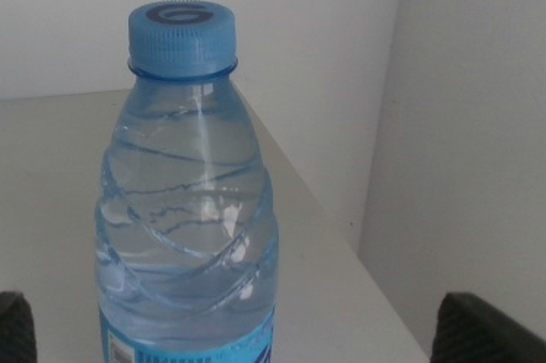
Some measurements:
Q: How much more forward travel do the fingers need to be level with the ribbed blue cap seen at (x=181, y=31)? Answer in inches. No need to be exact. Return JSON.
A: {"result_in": 3}
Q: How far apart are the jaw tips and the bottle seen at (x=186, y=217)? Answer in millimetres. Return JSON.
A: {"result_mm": 82}
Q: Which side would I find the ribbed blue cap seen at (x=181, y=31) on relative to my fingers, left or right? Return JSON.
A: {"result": "left"}
